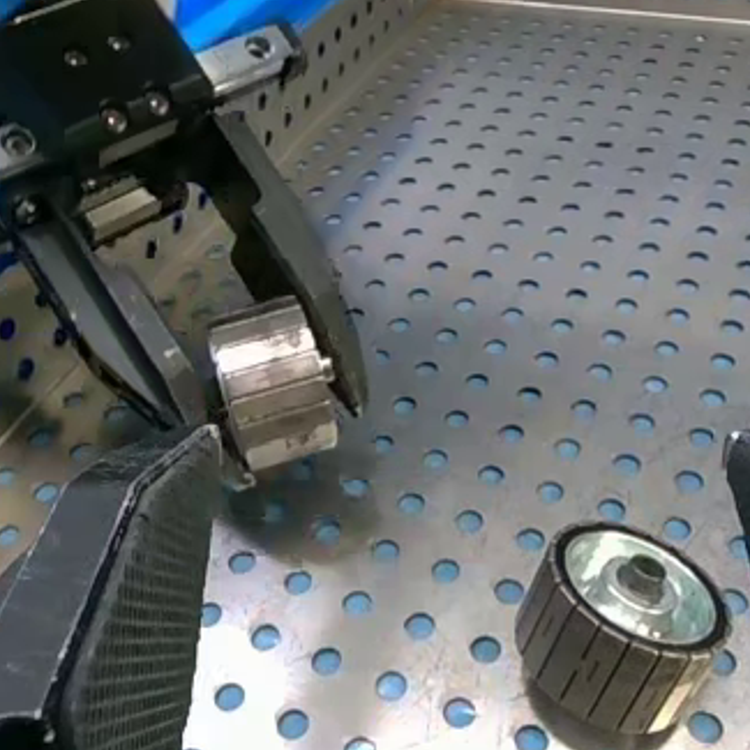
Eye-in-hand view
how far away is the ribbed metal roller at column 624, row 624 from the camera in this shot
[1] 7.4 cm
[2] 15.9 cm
2
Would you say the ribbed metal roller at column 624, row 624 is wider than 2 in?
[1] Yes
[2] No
2
